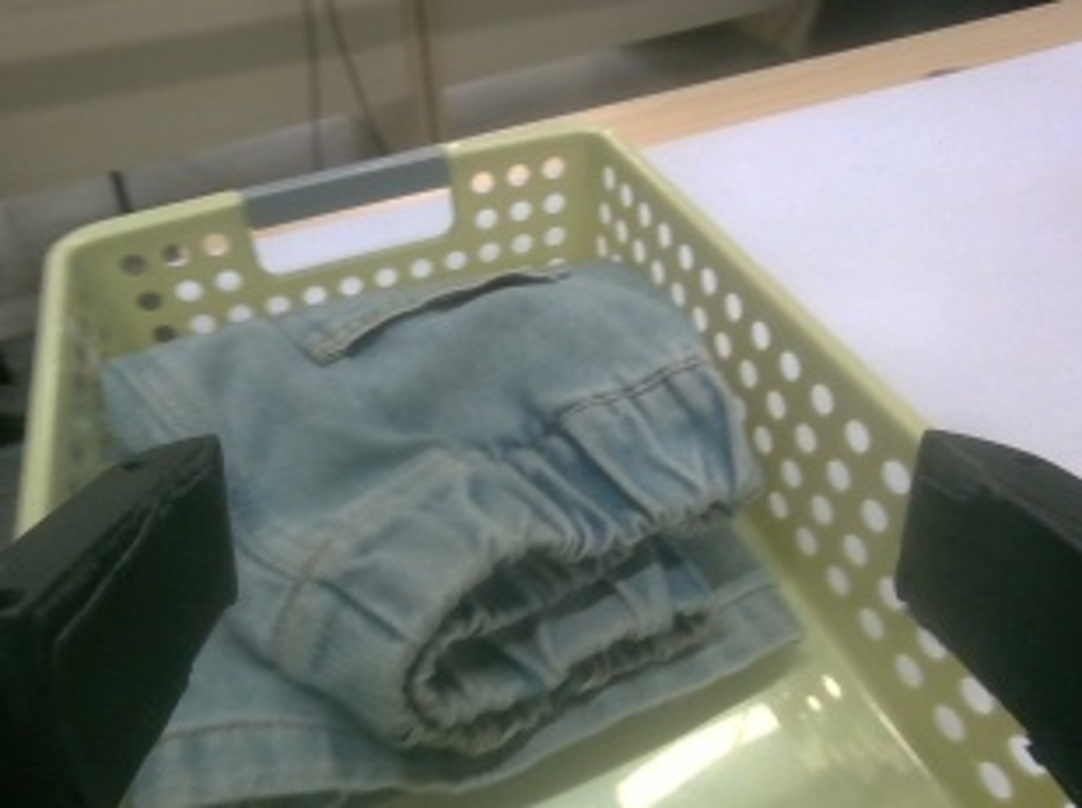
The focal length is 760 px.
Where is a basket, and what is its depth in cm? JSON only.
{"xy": [859, 743], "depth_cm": 20.6}
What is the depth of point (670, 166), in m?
0.431
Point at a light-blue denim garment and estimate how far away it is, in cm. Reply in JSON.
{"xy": [491, 466], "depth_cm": 21.1}
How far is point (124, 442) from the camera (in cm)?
22.4
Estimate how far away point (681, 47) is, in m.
1.972
